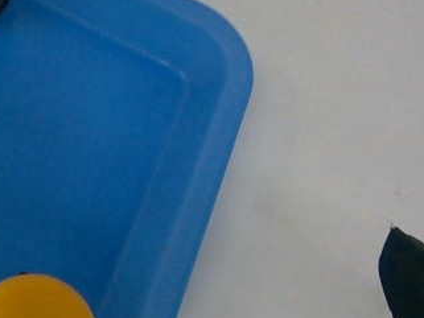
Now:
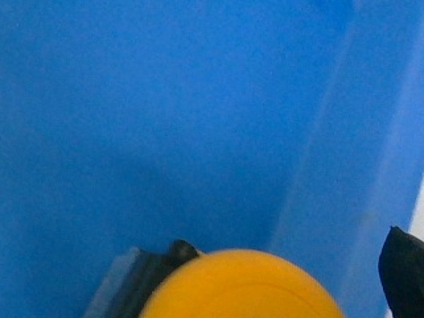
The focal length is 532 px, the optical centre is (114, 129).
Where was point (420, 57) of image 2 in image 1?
[215, 131]
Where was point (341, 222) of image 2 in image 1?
[155, 252]
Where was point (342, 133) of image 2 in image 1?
[166, 188]
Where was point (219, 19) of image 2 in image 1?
[81, 108]
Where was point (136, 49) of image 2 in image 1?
[17, 136]
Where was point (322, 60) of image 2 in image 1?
[161, 132]
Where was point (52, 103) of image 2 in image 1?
out of view
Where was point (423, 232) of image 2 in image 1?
[237, 255]
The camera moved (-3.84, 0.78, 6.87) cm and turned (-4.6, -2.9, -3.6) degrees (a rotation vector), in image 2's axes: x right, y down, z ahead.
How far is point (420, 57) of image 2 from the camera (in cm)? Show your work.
In image 1: (215, 131)
Lens distortion: too large to triangulate
Depth ≈ 16.4 cm
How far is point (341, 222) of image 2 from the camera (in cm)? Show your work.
In image 1: (155, 252)
Lens distortion: small
Without the rotation = (155, 252) rotated by (4.6, 2.9, 3.6) degrees = (175, 211)
Disparity in x = 175 - 341 = -166 px
Pixels from centre = 175 - 114 = 61 px
Depth = (focal length · move right - pixels from centre · move ahead) / disparity = (532 · (-3.84) - 61 · 6.87) / (-166) = (-2042.88 - 419.07) / (-166) = -2461.95 / (-166) = 14.8 cm
